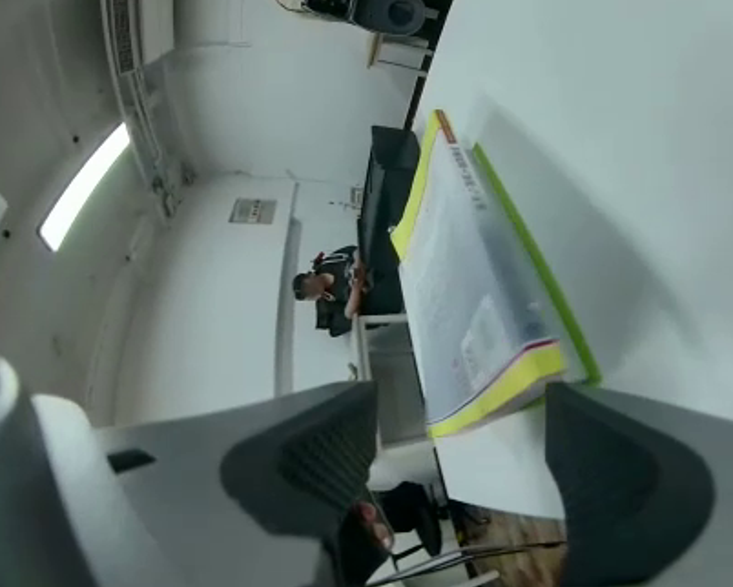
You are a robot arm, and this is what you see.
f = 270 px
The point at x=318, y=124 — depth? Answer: 3.2 m
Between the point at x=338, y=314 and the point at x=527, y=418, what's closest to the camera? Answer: the point at x=527, y=418
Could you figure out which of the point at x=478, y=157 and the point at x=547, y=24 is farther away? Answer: the point at x=478, y=157
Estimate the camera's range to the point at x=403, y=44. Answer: 2.2 m
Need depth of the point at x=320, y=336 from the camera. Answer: 3.0 m
